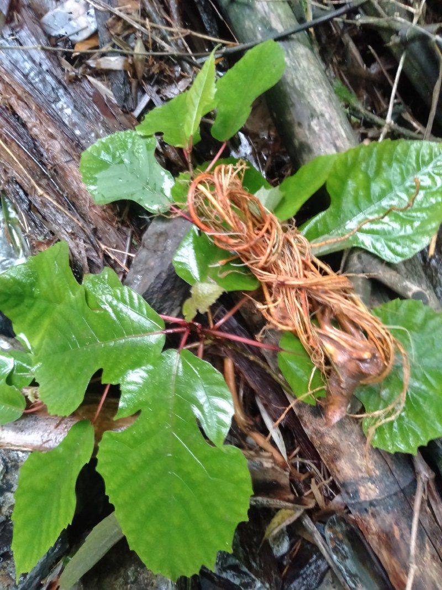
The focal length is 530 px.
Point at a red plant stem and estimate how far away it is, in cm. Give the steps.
Position in the image: (241, 340)
Opposite edges: (203, 330), (282, 350)
Span in pixels = √((282 - 203)² + (350 - 330)²) = 81 px
Real span ≈ 5.4 cm
Distance from the camera = focal length · real span / span in pixels = 530 · 5.4 / 81 = 35.3 cm
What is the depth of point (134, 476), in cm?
31.0
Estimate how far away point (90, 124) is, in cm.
42.4
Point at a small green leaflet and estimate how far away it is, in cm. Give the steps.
Position in the image: (175, 465)
Opposite edges: (170, 350), (179, 575)
Span in pixels = √((179 - 170)² + (575 - 350)²) = 225 px
Real span ≈ 13.2 cm
Distance from the camera = focal length · real span / span in pixels = 530 · 13.2 / 225 = 31.1 cm
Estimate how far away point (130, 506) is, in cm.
30.4
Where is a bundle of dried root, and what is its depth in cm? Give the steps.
Position in the image: (299, 291)
Opposite edges: (201, 174), (399, 411)
Span in pixels = √((399 - 201)² + (411 - 174)²) = 309 px
Real span ≈ 19.4 cm
Distance from the camera = focal length · real span / span in pixels = 530 · 19.4 / 309 = 33.3 cm
